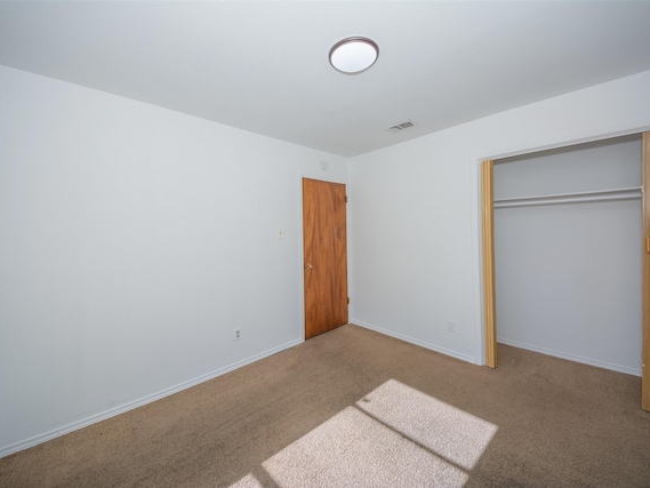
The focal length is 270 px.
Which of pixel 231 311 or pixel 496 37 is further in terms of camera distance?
pixel 231 311

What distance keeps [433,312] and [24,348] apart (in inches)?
138

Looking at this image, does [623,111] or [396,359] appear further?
[396,359]

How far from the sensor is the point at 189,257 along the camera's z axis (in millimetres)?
2511

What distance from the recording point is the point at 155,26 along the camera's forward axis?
56.8 inches

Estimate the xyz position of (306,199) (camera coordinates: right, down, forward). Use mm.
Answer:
(-236, -563, 3474)

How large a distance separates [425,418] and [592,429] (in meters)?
1.07

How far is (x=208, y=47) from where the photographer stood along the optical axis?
5.28 feet

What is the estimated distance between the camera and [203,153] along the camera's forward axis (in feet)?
8.55

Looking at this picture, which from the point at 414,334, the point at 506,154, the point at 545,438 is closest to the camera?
the point at 545,438

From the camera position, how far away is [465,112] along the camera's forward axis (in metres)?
2.56

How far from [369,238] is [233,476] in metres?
2.88

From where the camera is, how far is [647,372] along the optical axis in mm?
2027

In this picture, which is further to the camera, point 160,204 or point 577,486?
point 160,204

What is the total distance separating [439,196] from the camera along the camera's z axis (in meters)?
3.04

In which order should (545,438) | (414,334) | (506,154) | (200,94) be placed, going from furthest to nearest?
(414,334)
(506,154)
(200,94)
(545,438)

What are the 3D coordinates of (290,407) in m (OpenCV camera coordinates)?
(-0.27, 1.29, 2.17)

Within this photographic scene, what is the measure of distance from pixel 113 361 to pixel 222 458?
3.82 feet

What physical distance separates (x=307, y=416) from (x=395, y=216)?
7.89ft

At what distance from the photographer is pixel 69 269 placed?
194 cm

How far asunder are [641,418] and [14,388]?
4222 millimetres

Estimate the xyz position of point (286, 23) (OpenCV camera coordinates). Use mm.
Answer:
(-204, -1149, 1431)

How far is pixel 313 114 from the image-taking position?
2533 mm
